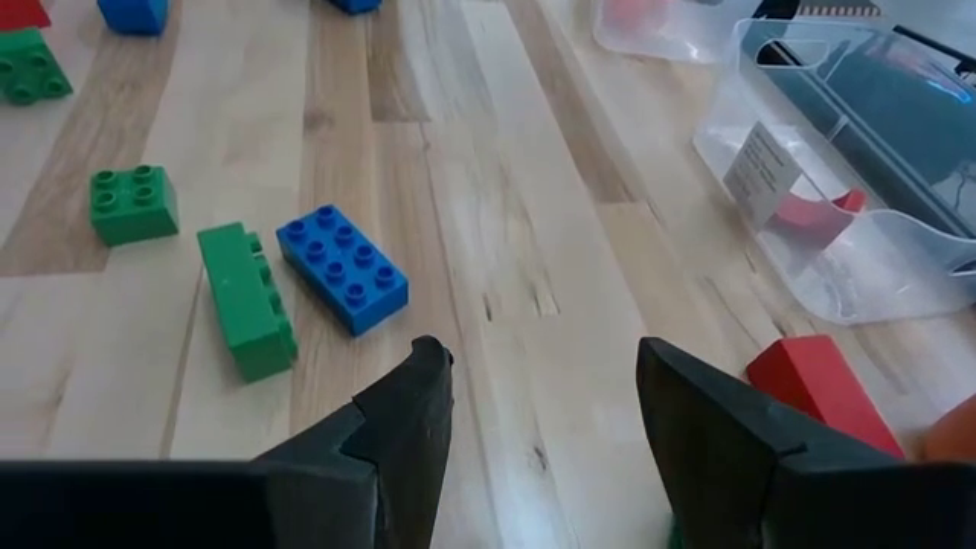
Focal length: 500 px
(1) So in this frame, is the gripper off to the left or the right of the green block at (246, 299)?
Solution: Right
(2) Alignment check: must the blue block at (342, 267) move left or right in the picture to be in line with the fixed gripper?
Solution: Right
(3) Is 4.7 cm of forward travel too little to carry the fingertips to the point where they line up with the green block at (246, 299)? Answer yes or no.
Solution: Yes
